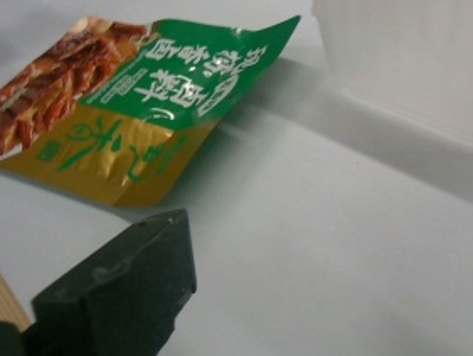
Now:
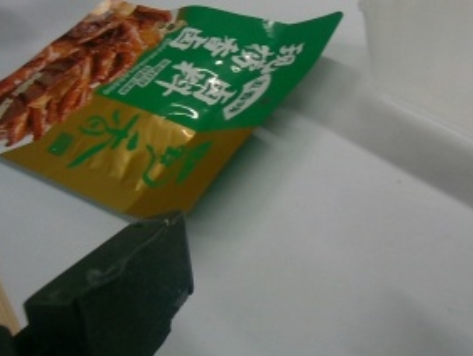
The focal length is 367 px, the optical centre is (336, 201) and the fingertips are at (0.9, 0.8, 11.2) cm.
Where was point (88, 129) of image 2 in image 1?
[74, 135]
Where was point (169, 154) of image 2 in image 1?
[150, 152]
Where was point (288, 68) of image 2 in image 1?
[253, 68]
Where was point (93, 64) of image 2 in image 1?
[74, 78]
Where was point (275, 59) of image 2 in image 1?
[242, 62]
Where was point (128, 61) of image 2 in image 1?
[108, 73]
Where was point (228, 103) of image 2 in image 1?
[201, 104]
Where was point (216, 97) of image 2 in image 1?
[191, 99]
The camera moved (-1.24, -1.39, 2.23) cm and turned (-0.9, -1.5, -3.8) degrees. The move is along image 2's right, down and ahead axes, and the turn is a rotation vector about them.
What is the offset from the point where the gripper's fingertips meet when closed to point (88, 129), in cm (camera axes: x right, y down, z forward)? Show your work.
Match in image 1: (74, 135)
Lens distortion: small
With the camera's turn undone = (74, 135) rotated by (0.9, 1.5, 3.8) degrees = (92, 114)
Disparity in y = 114 - 129 = -15 px
Pixels from centre = 114 - 201 = -87 px
Depth = (focal length · move down - pixels from centre · move ahead) / disparity = (367 · (-1.39) - (-87) · 2.23) / (-15) = (-510.13 - (-194.01)) / (-15) = -316.12 / (-15) = 21.1 cm
Right of the camera ≈ -14.5 cm
Down from the camera ≈ -4.2 cm
From the fingertips = (right, down, depth) - fingertips = (-14.5, -4.2, 21.1) - (0.9, 0.8, 11.2) = (-15.4, -5.0, 9.9) cm
Between the fingers? no
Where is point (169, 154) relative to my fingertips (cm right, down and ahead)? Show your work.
Match in image 1: (150, 152)
Lens distortion: small
With the camera's turn undone = (150, 152) rotated by (0.9, 1.5, 3.8) degrees = (165, 135)
Disparity in y = 135 - 154 = -19 px
Pixels from centre = 135 - 201 = -66 px
Depth = (focal length · move down - pixels from centre · move ahead) / disparity = (367 · (-1.39) - (-66) · 2.23) / (-19) = (-510.13 - (-147.18)) / (-19) = -362.95 / (-19) = 19.1 cm
Right of the camera = (x - centre x) · depth / focal length = (169 - 336) · 19.1 / 367 = -8.7 cm
Down from the camera = (y - centre y) · depth / focal length = (154 - 201) · 19.1 / 367 = -2.4 cm
From the fingertips = (right, down, depth) - fingertips = (-8.7, -2.4, 19.1) - (0.9, 0.8, 11.2) = (-9.6, -3.2, 7.9) cm
Between the fingers? no
